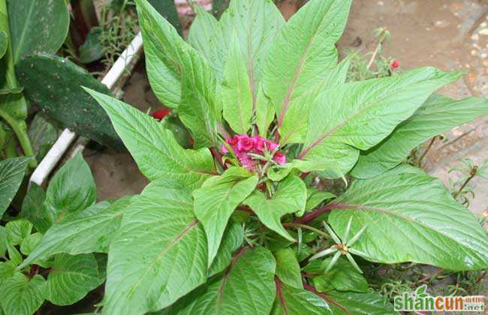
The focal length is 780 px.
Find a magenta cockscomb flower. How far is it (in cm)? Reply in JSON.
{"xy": [253, 148], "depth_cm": 67.3}
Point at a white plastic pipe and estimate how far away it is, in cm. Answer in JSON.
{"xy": [71, 135], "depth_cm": 87.2}
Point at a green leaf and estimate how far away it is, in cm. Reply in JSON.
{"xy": [362, 117], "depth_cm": 64.6}
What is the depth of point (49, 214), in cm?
76.9
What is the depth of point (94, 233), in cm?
65.8
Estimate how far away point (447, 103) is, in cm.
68.3
